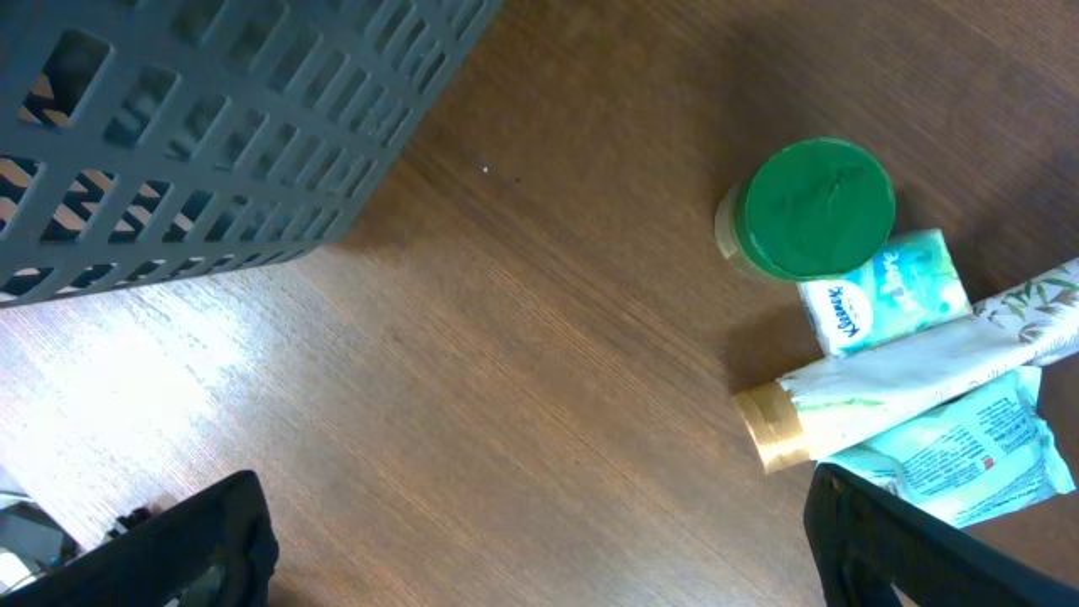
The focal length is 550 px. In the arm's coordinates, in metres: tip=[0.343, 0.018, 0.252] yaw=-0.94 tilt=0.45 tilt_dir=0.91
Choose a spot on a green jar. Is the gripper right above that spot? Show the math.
Green jar: pixel (803, 220)
Going straight down, the gripper lands at: (595, 349)
Error right in the image ≈ 0.099 m
Error up in the image ≈ 0.070 m
Image right, in the arm's axes = (cos(yaw), sin(yaw)) = (cos(-0.94), sin(-0.94)) = (0.590, -0.808)
Image up, in the arm's axes = (-sin(yaw), cos(yaw)) = (0.808, 0.590)
Move = error right * image right + error up * image up = 0.099 * (0.590, -0.808) + 0.070 * (0.808, 0.590) = (0.115, -0.039) m
Target = tip + move = (0.343, 0.018) + (0.115, -0.039) = (0.458, -0.021) m
Distance to move = sqrt(0.115^2 + (-0.039)^2) = 0.121 m
Lined up (within 0.02 m)? 0.121 >= 0.02, so no
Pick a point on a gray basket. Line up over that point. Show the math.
Gray basket: pixel (211, 117)
Going straight down, the gripper lands at: (595, 349)
Error right in the image ≈ -0.120 m
Error up in the image ≈ 0.094 m
Image right, in the arm's axes = (cos(yaw), sin(yaw)) = (cos(-0.94), sin(-0.94)) = (0.590, -0.808)
Image up, in the arm's axes = (-sin(yaw), cos(yaw)) = (0.808, 0.590)
Move = error right * image right + error up * image up = -0.120 * (0.590, -0.808) + 0.094 * (0.808, 0.590) = (0.005, 0.152) m
Target = tip + move = (0.343, 0.018) + (0.005, 0.152) = (0.348, 0.170) m
Distance to move = sqrt(0.005^2 + 0.152^2) = 0.152 m
Lined up already (within 0.02 m)? 0.152 >= 0.02, so no
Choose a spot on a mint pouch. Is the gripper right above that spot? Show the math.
Mint pouch: pixel (901, 295)
Going straight down, the gripper lands at: (595, 349)
Error right in the image ≈ 0.167 m
Error up in the image ≈ 0.035 m
Image right, in the arm's axes = (cos(yaw), sin(yaw)) = (cos(-0.94), sin(-0.94)) = (0.590, -0.808)
Image up, in the arm's axes = (-sin(yaw), cos(yaw)) = (0.808, 0.590)
Move = error right * image right + error up * image up = 0.167 * (0.590, -0.808) + 0.035 * (0.808, 0.590) = (0.127, -0.114) m
Target = tip + move = (0.343, 0.018) + (0.127, -0.114) = (0.470, -0.096) m
Distance to move = sqrt(0.127^2 + (-0.114)^2) = 0.171 m
Lined up (within 0.02 m)? 0.171 >= 0.02, so no
